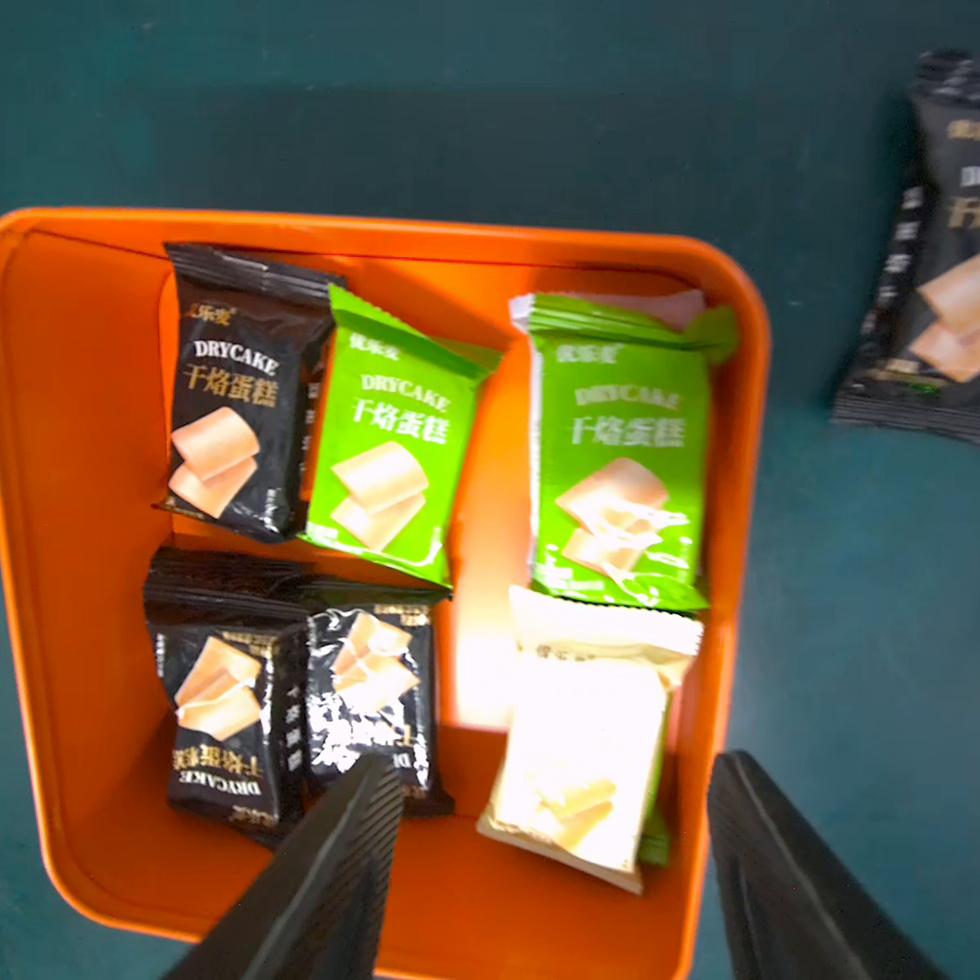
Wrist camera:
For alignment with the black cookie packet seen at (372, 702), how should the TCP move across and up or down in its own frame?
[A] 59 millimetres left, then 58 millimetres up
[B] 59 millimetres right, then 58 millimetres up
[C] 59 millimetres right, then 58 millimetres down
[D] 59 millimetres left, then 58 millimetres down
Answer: D
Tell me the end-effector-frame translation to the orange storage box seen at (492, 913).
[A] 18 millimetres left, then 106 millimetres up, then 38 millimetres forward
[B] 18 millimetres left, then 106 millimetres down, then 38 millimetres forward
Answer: B
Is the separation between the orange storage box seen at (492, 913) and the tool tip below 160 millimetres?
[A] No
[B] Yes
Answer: B
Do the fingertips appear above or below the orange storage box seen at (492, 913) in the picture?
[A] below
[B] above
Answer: B
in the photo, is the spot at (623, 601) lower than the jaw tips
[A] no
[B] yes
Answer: A
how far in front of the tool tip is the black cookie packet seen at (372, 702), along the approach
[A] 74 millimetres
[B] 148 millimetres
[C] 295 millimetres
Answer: A
